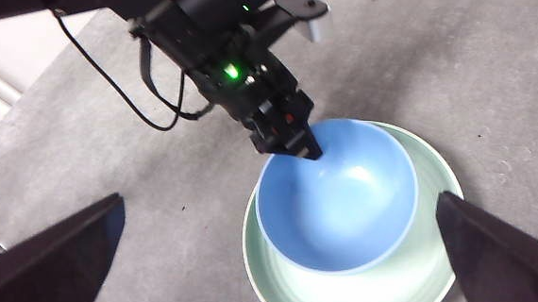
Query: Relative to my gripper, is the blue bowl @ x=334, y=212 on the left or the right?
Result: Confirmed: right.
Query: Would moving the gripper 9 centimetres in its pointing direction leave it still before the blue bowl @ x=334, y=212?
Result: Yes.
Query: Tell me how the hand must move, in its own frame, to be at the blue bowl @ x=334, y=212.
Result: Shift 4.9 centimetres to the right, 16.1 centimetres down and 22.1 centimetres forward.
